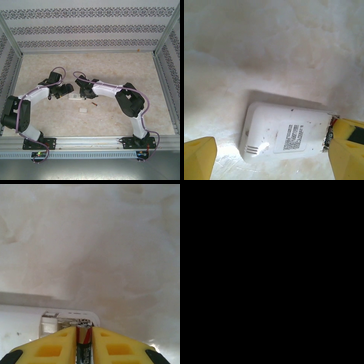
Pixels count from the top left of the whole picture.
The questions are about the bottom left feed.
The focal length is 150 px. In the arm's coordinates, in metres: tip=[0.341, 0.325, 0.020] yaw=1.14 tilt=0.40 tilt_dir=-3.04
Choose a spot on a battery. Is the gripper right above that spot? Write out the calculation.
Battery: pixel (84, 337)
Going straight down, the gripper lands at: (84, 334)
Offset right in the picture ≈ 0.000 m
Offset up in the picture ≈ 0.000 m
Picture right, in the arm's axes = (cos(yaw), sin(yaw)) = (cos(1.14), sin(1.14)) = (0.418, 0.909)
Picture up, in the arm's axes = (-sin(yaw), cos(yaw)) = (-0.909, 0.418)
Move = offset right × picture right + offset up × picture up = 0.000 × (0.418, 0.909) + 0.000 × (-0.909, 0.418) = (0.000, 0.000) m
Target = tip + move = (0.341, 0.325) + (0.000, 0.000) = (0.341, 0.325) m
Distance to move = √(0.000² + 0.000²) = 0.000 m
Lined up (within 0.02 m)? 0.000 < 0.02, so yes
